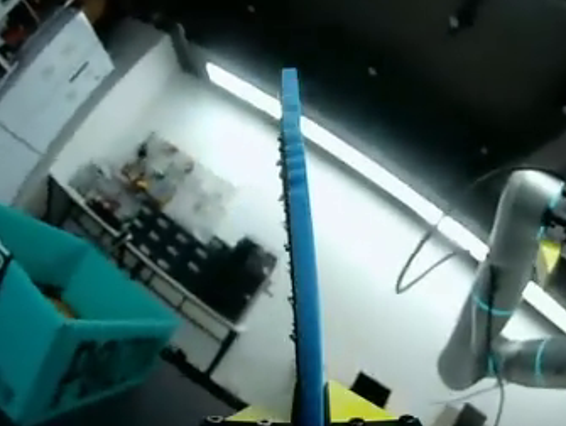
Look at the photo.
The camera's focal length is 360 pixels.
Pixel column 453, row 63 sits 242 cm from the camera.
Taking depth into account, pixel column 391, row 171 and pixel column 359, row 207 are 59 cm apart.
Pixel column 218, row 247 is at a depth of 289 cm.
